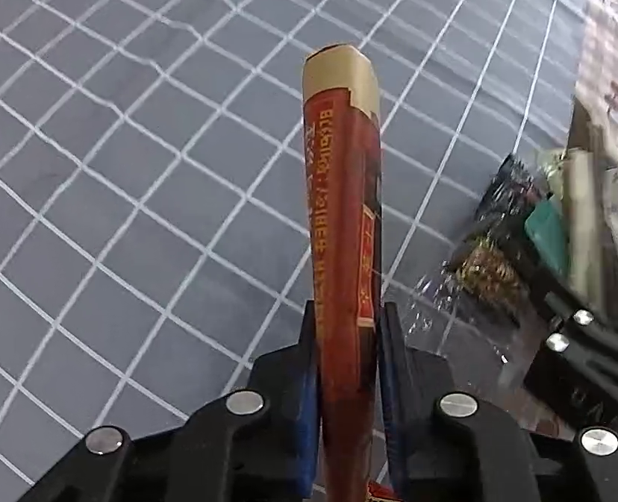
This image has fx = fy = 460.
[request] Is the table at pixel (66, 56) less than 36 cm away from where the picture was taken? Reply YES or NO.
[reply] YES.
[request] Quick one: depth of the flattened red bag at pixel (345, 220) (centimetres)?
[reply] ~10.1 cm.
[request] What is the depth separation between the spot at (460, 454) and the spot at (593, 280), the farther of the two (centimetres)?
[reply] ~10.4 cm.
[request] For this photo, is the spot at (111, 98) or the spot at (271, 465) closer to the camera?
[reply] The spot at (271, 465).
[request] From this vantage point, how far off is the spot at (526, 34) (centimetres)?
[reply] ~30.6 cm.
[request] How far away does the spot at (254, 91) sit from the point where this was shot (centimetres)?
[reply] ~23.3 cm.
